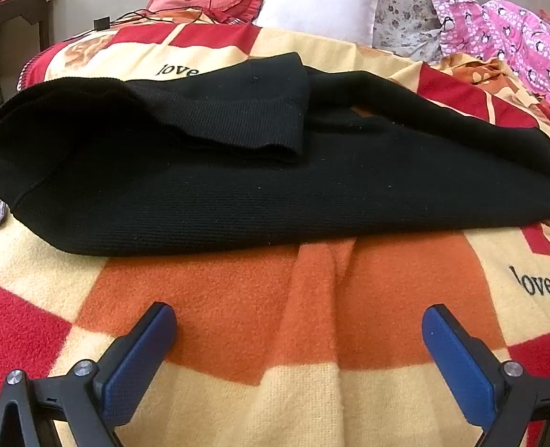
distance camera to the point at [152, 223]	13.4 cm
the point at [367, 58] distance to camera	32.6 cm
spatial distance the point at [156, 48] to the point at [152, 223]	30.4 cm
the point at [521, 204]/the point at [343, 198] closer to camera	the point at [343, 198]
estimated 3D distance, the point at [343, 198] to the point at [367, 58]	27.4 cm
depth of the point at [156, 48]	31.0 cm
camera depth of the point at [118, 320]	10.8 cm
